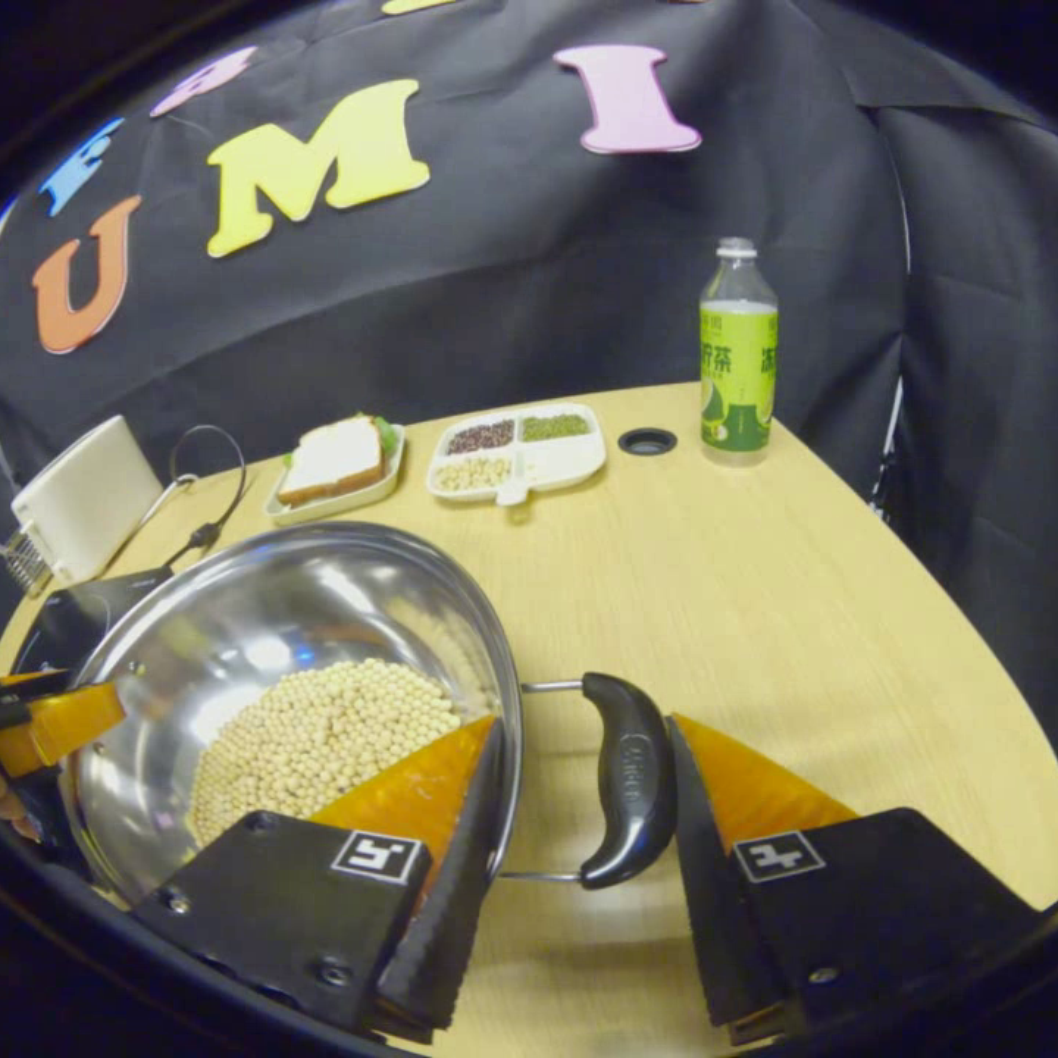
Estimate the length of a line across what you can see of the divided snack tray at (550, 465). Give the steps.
True size ≈ 16.6 cm
Edges: (427, 471), (604, 440)
Size in pixels = √((604 − 427)² + (471 − 440)²) = 180 px
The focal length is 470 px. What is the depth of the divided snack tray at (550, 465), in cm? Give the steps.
Depth = focal length × true size ÷ size in pixels = 470 × 16.6 ÷ 180 = 43.3 cm
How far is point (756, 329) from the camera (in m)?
0.302
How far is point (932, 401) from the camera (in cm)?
58.4
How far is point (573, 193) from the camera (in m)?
0.478
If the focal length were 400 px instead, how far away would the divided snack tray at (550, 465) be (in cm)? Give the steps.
Depth = focal length × true size ÷ size in pixels = 400 × 16.6 ÷ 180 = 36.9 cm
